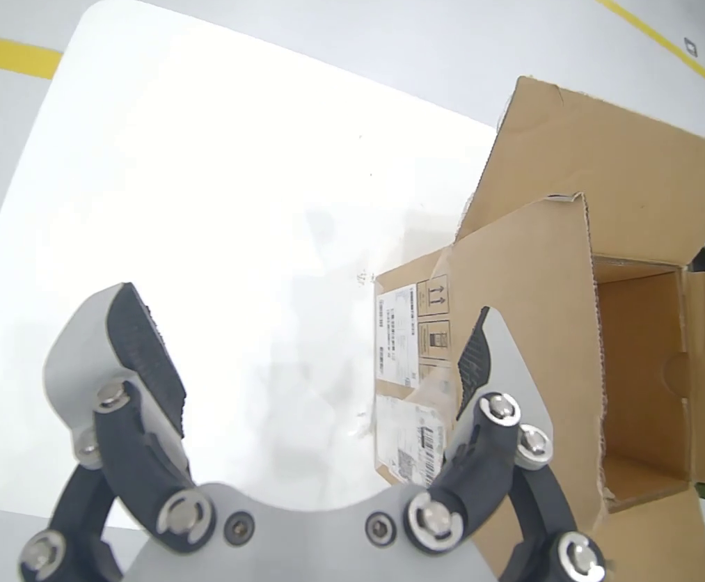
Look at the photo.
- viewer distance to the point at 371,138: 45.5 cm.
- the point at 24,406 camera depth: 27.7 cm.
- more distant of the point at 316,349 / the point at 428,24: The point at 428,24.
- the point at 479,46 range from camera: 143.5 cm.
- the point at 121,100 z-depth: 34.6 cm.
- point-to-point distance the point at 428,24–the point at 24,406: 172.7 cm.
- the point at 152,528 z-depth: 5.7 cm.
